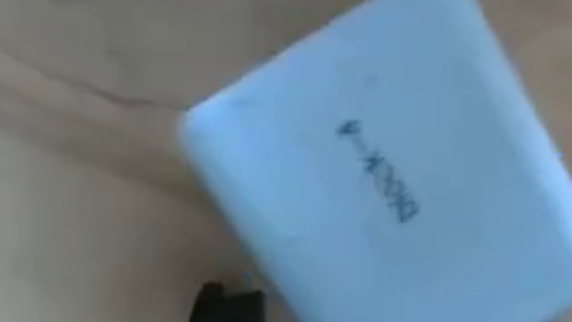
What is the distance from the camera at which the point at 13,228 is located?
0.357 ft

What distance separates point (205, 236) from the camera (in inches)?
4.22

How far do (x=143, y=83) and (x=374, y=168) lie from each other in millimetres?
43

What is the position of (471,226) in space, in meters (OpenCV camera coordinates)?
(0.022, 0.008, 0.078)

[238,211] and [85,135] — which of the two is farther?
[85,135]

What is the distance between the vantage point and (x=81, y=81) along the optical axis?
0.105 metres

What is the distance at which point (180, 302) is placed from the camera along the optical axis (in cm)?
10.9

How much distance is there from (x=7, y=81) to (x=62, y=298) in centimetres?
3.4

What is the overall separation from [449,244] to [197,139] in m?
0.032

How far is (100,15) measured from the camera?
0.337 ft

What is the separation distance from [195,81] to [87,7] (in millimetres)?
18

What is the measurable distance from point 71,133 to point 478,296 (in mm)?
65

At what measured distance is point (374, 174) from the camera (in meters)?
0.078

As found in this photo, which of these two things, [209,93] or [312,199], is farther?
[209,93]

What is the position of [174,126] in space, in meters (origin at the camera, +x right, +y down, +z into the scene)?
(-0.016, -0.005, 0.105)

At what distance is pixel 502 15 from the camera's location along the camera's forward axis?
99 mm

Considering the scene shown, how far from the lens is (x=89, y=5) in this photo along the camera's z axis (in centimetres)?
10.3

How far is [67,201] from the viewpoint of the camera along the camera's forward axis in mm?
108

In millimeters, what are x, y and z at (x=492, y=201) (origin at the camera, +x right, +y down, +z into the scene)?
(25, 5, 77)

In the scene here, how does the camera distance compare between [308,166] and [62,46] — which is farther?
[62,46]

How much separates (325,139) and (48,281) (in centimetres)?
5.7
